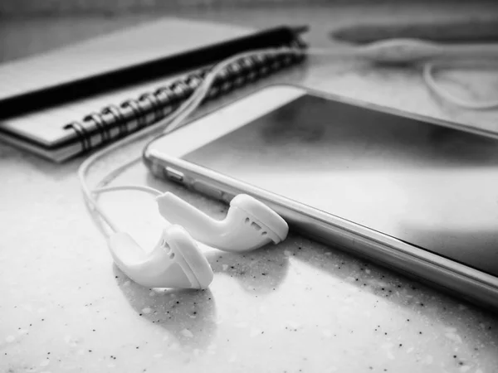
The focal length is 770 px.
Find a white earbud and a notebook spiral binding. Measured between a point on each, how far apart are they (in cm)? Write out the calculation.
White earbud: pixel (231, 229), depth ~ 22.1 cm
Notebook spiral binding: pixel (175, 97), depth ~ 30.6 cm
Gap in the image plane ~ 5.3 cm
Depth gap = 30.6 - 22.1 = 8.5 cm
Straight-line distance = sqrt(gap in the image plane**2 + depth gap**2) = sqrt(5.3**2 + 8.5**2) = 10.0 cm
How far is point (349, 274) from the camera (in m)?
0.217
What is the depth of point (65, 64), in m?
0.328
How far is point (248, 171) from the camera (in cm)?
24.4
